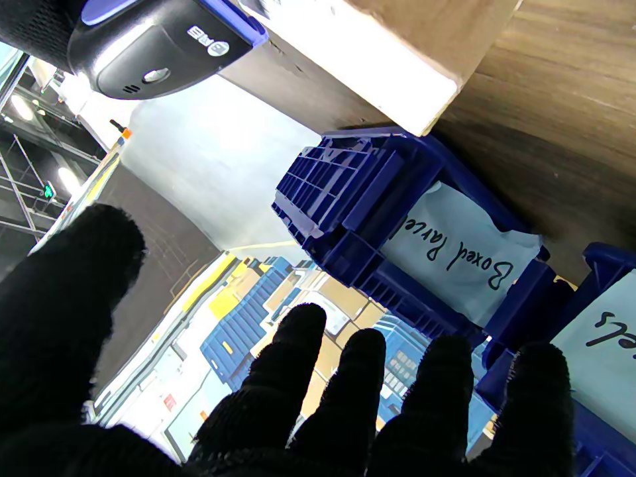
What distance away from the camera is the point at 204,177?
0.873 meters

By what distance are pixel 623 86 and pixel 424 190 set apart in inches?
6.12

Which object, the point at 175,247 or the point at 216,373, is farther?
the point at 175,247

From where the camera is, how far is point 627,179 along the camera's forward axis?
182 mm

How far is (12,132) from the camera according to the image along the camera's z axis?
4020mm

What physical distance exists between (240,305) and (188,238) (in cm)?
24.4

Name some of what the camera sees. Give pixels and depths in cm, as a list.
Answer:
- white label (386,46): 13.8 cm

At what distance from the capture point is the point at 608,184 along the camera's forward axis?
197 millimetres

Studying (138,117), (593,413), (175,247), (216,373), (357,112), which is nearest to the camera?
(593,413)

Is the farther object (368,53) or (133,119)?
(133,119)

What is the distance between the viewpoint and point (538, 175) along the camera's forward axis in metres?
0.241

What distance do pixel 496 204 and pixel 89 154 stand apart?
16.272 feet

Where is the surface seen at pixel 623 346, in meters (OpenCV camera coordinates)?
(0.182, 0.064, 0.206)

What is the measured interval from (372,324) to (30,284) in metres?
0.531

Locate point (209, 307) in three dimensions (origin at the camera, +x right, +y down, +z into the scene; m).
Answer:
(-0.213, 0.136, 0.717)

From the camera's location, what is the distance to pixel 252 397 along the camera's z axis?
0.101 m

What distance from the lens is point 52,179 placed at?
421.7 centimetres

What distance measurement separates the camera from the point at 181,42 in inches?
6.64
